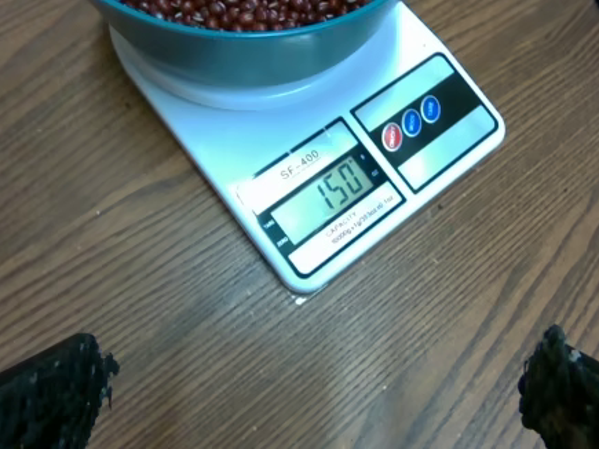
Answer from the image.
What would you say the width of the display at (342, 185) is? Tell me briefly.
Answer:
2.0cm wide.
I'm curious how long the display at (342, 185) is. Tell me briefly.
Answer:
Best guess, 5.1cm.
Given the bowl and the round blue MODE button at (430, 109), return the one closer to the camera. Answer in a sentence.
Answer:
That's the bowl.
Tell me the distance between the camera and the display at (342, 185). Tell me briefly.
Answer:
Depth: 22.6cm.
